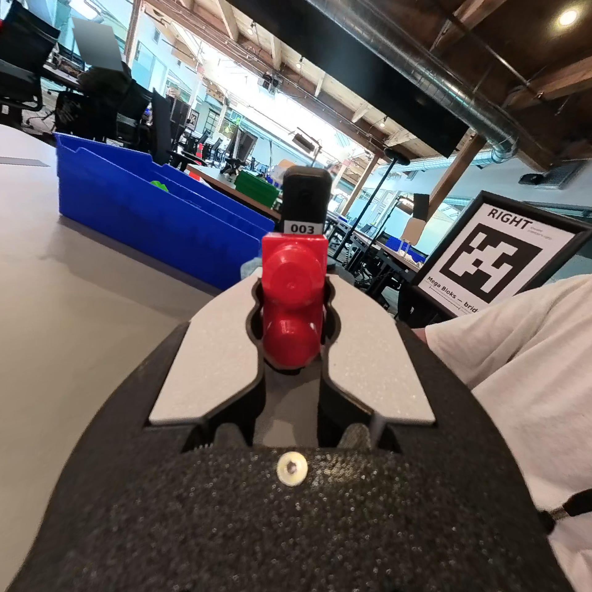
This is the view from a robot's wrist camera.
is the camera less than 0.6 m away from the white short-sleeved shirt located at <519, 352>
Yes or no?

Yes.

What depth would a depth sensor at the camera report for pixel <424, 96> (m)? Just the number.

3.48

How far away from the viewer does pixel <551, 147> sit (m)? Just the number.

3.50

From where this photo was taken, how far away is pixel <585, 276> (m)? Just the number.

0.34

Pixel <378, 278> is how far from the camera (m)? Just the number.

3.15

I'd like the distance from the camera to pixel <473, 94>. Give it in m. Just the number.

3.03

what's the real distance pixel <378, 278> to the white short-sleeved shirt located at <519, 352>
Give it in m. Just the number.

2.91

